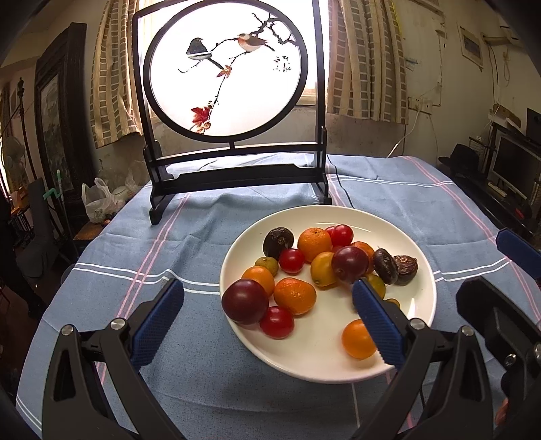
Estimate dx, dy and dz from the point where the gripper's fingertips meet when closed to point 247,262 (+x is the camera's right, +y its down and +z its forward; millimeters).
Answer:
(-25, 14, 124)

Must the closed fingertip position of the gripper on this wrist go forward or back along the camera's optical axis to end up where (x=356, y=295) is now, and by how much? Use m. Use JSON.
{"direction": "back", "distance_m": 0.027}

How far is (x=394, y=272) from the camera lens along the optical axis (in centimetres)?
18.5

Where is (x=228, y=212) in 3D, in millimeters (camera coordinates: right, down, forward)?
(-72, -18, 376)

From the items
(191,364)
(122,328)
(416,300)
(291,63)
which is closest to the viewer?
(122,328)

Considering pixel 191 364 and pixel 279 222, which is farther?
pixel 279 222

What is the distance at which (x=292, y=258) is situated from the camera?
0.239 meters

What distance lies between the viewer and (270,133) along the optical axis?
1.003 meters

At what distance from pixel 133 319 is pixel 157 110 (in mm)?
369

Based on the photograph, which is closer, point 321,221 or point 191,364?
point 191,364

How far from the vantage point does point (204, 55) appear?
26.1 centimetres

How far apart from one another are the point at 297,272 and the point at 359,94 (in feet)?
2.746

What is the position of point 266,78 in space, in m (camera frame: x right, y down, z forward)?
(-0.001, -0.254, 0.303)

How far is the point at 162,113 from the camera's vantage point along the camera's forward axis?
0.308m

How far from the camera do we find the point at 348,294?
216 mm

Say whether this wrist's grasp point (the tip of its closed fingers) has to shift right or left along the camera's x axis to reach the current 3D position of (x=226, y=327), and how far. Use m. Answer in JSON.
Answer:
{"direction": "left", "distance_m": 0.044}

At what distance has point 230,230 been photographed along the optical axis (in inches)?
13.28

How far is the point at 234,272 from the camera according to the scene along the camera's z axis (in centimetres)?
23.1

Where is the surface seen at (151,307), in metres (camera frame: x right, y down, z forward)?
(-0.052, 0.038, 0.077)

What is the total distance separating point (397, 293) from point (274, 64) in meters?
0.400

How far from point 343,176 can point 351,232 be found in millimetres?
289

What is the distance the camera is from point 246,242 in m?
0.269

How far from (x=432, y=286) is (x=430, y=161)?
3.998 feet

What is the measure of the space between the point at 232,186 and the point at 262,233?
158 mm

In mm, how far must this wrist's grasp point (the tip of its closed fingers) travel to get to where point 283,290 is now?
67

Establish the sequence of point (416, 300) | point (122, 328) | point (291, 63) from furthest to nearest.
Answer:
point (291, 63)
point (416, 300)
point (122, 328)

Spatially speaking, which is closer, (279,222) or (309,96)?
(279,222)
